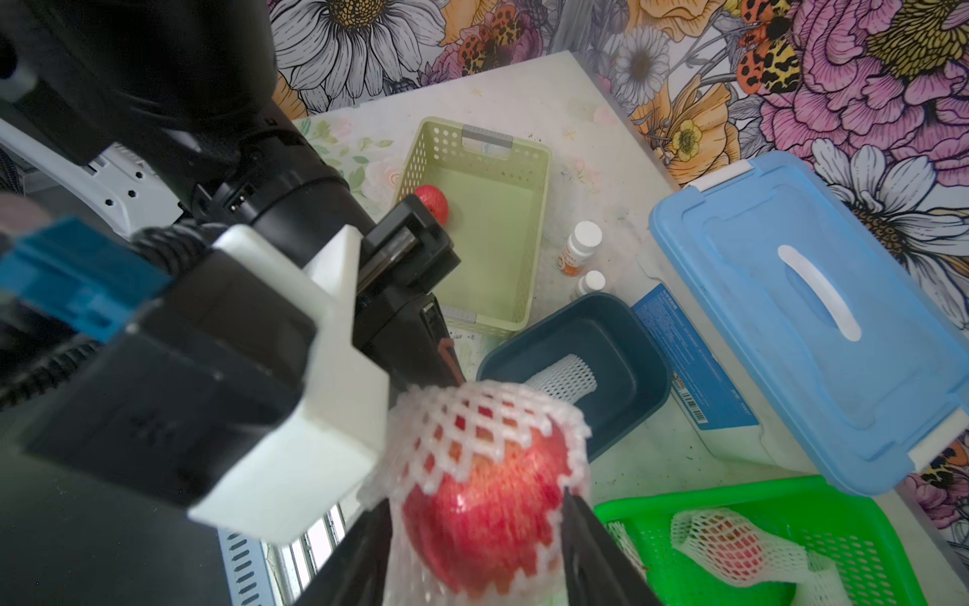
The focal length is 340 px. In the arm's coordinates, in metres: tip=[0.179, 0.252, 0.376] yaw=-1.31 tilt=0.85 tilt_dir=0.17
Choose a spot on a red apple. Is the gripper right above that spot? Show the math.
Red apple: pixel (488, 503)
Where the gripper would land: (477, 510)
Offset right in the image ≈ 0.003 m
Offset up in the image ≈ 0.002 m
Image right, in the arm's axes = (cos(yaw), sin(yaw)) = (cos(-1.31), sin(-1.31)) = (0.258, -0.966)
Image up, in the arm's axes = (-sin(yaw), cos(yaw)) = (0.966, 0.258)
Move = offset right × image right + offset up × image up = 0.003 × (0.258, -0.966) + 0.002 × (0.966, 0.258) = (0.003, -0.002) m
New position = tip + move = (0.179, 0.252) + (0.003, -0.002) = (0.182, 0.250) m
Distance to move = √(0.003² + (-0.002)²) = 0.004 m
Lined up (within 0.02 m)? 0.004 < 0.02, so yes
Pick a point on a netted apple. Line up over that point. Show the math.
Netted apple: pixel (729, 545)
Where the gripper would land: (477, 510)
Offset right in the image ≈ 0.317 m
Offset up in the image ≈ -0.068 m
Image right, in the arm's axes = (cos(yaw), sin(yaw)) = (cos(-1.31), sin(-1.31)) = (0.258, -0.966)
Image up, in the arm's axes = (-sin(yaw), cos(yaw)) = (0.966, 0.258)
Move = offset right × image right + offset up × image up = 0.317 × (0.258, -0.966) + (-0.068) × (0.966, 0.258) = (0.016, -0.324) m
New position = tip + move = (0.179, 0.252) + (0.016, -0.324) = (0.195, -0.072) m
Distance to move = √(0.016² + (-0.324)²) = 0.324 m
Already lined up (within 0.02 m)? 0.324 ≥ 0.02, so no
